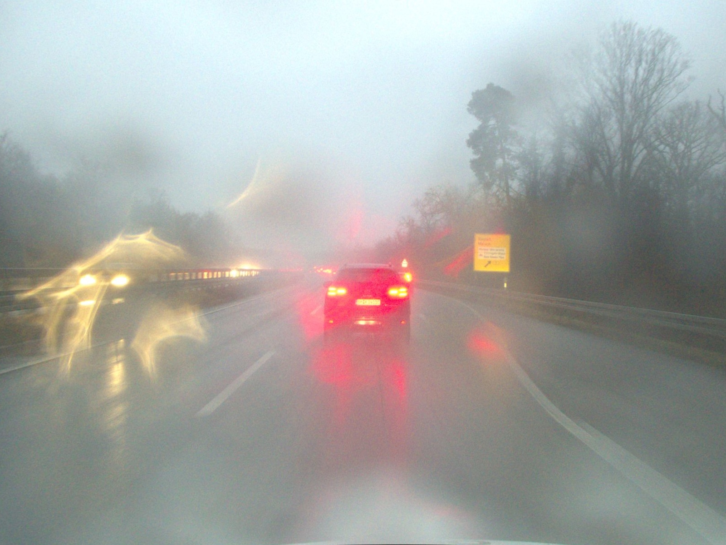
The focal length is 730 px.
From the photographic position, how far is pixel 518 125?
4397cm

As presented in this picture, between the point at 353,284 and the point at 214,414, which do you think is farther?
the point at 353,284

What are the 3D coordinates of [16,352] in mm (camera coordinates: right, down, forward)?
(-6100, 1348, 13200)

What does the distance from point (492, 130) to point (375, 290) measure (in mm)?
32346

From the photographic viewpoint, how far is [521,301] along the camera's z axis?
44.7 metres

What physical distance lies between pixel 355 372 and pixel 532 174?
108 ft

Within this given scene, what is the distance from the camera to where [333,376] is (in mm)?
14004

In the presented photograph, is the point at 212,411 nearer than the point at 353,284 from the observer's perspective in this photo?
Yes

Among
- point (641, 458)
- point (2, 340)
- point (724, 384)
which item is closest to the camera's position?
point (641, 458)

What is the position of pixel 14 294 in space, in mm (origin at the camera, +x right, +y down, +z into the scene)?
(-7307, 441, 15731)

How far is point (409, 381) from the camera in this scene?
46.1 ft

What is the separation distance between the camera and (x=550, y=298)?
44366mm

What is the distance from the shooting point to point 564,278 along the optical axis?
44145 millimetres

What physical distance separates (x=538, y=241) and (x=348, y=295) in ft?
106

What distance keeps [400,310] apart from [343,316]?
1112mm

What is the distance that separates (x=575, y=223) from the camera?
144 feet

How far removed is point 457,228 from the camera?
148 ft

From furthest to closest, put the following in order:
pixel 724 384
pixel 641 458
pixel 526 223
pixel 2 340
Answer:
pixel 526 223
pixel 2 340
pixel 724 384
pixel 641 458

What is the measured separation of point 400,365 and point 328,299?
1838 mm

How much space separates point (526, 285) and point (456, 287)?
427 cm

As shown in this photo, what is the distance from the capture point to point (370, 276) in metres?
14.1

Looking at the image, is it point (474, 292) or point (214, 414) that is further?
point (474, 292)

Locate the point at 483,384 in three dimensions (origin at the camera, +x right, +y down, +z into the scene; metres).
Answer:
(7.38, 6.53, 44.71)
